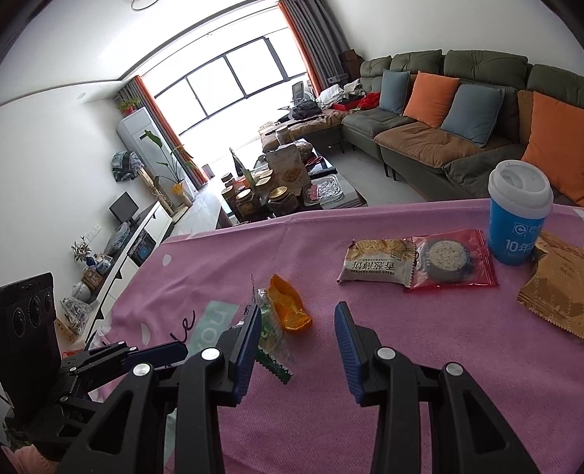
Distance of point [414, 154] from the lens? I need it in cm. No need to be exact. Around 99 cm.
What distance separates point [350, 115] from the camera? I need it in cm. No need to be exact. Around 181 cm.
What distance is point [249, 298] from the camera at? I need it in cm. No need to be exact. Around 23 cm.
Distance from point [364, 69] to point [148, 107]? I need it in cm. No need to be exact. Around 301 cm.
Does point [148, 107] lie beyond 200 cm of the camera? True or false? True.
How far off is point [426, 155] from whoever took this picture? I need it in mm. Around 916 mm.
